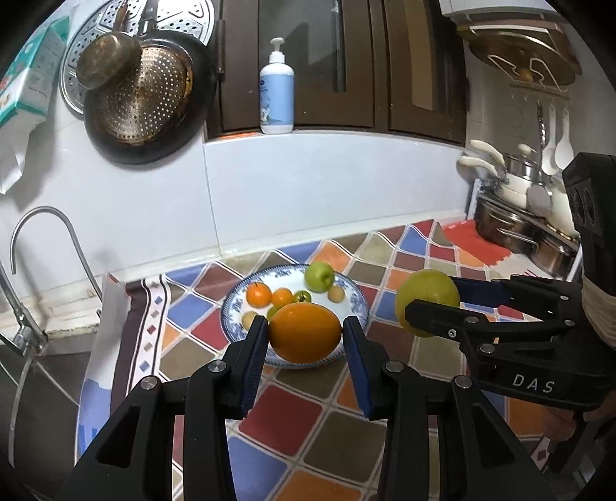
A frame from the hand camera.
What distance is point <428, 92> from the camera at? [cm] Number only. 46.1
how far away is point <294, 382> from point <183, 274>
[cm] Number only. 26.9
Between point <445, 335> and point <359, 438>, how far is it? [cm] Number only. 15.8
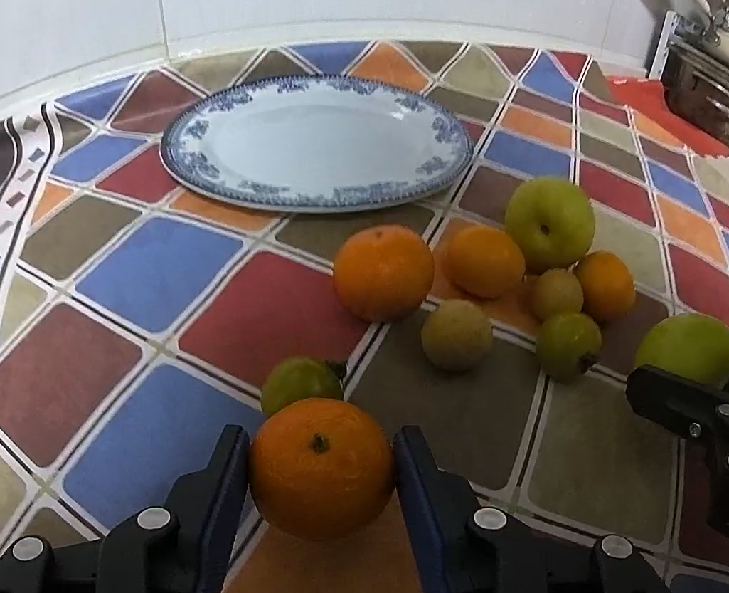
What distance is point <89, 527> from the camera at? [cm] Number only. 11.3
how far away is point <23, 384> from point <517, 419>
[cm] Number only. 21.2
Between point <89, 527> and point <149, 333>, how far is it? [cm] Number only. 8.8
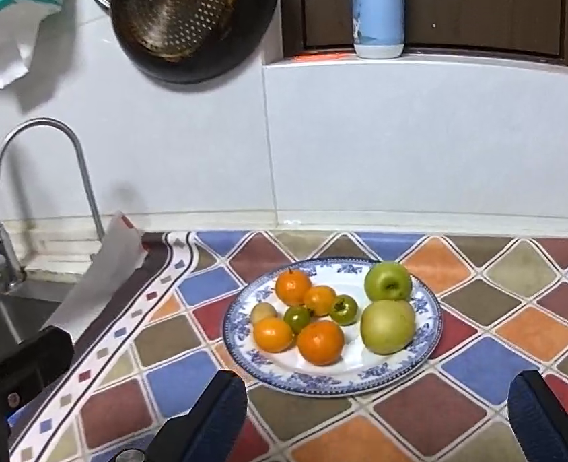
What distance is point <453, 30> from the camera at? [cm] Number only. 44.4
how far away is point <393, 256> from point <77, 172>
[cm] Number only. 49.8
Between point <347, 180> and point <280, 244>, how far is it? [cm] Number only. 11.5
